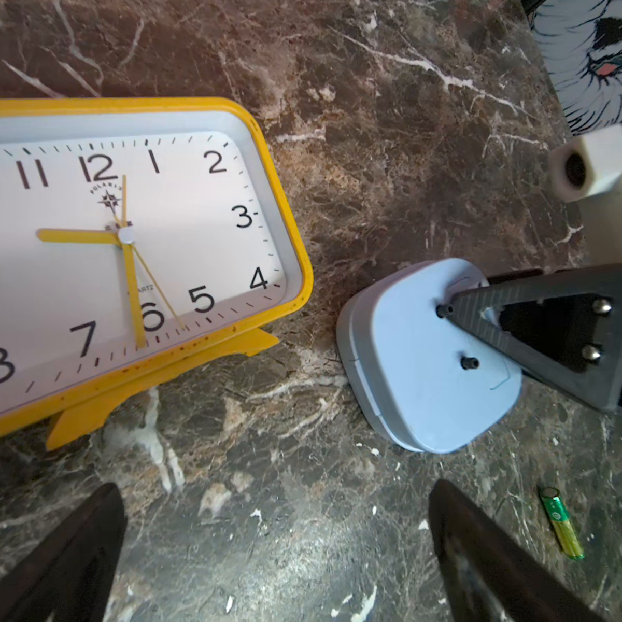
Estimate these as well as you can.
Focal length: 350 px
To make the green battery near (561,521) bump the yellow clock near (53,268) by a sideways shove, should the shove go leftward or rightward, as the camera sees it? leftward
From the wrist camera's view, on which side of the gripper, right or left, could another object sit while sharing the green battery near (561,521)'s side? right
